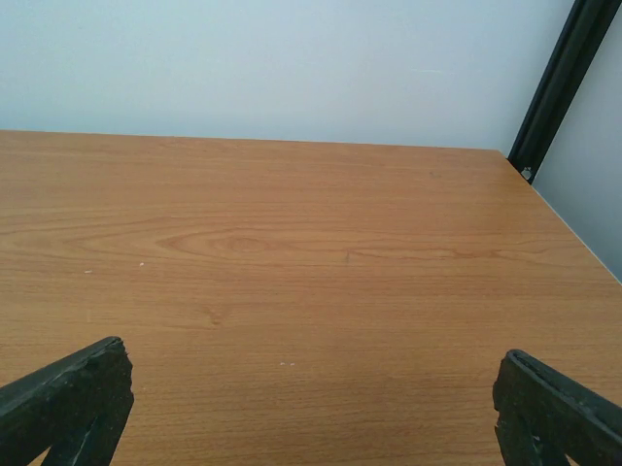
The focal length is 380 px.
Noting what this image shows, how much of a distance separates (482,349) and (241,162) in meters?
0.288

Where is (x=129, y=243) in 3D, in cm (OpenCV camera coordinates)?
(-13.9, 0.9, 29.1)

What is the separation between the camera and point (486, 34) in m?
0.405

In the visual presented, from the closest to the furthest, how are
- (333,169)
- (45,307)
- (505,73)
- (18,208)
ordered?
1. (45,307)
2. (18,208)
3. (333,169)
4. (505,73)

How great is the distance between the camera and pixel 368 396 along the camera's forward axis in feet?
0.673

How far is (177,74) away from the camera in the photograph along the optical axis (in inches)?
16.44

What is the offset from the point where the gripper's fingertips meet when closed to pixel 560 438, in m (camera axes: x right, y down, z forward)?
(0.047, 0.007, -0.023)

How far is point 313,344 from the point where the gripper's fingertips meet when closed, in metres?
0.138

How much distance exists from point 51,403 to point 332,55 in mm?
416

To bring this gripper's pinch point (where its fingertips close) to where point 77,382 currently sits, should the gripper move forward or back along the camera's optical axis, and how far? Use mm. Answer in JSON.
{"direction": "back", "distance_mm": 20}

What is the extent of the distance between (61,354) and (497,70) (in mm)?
486

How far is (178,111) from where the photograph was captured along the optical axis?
1.453 ft

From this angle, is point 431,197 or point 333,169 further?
point 333,169

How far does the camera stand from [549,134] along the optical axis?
1.496ft

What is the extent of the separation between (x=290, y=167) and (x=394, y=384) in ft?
0.831

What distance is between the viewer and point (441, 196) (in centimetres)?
37.4

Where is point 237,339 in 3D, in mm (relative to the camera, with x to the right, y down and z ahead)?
(-44, 65, 228)

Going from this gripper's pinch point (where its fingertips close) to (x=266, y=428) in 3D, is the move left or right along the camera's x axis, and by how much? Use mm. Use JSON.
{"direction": "left", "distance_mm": 23}

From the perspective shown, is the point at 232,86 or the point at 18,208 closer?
the point at 18,208

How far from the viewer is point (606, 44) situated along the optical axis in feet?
1.262

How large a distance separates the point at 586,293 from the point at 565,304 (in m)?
0.025

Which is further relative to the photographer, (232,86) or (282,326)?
(232,86)

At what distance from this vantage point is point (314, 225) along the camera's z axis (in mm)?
323

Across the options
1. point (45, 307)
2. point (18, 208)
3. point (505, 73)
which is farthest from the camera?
point (505, 73)

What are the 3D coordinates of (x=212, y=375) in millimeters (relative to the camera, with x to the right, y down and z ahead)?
(-54, 80, 209)

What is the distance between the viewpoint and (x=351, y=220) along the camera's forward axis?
0.333 meters

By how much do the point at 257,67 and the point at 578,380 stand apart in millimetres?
396
